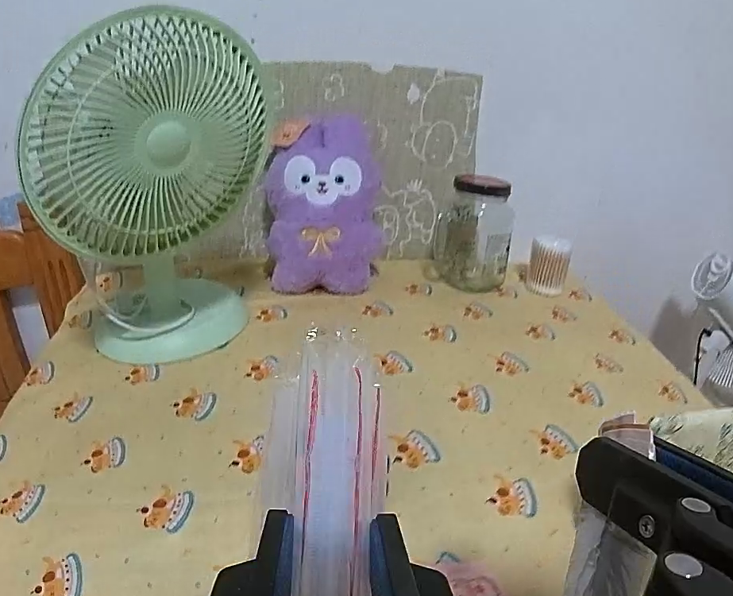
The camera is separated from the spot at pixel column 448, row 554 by 10.3 inches.
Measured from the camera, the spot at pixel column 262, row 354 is 18.1 inches away.
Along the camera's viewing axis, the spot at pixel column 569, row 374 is 17.8 inches out.
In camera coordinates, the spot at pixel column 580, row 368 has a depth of 18.4 inches.
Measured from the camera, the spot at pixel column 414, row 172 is 26.2 inches away.
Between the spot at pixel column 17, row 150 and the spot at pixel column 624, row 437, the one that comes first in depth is the spot at pixel column 624, row 437.
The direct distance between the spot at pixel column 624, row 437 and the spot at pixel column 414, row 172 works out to 23.1 inches.
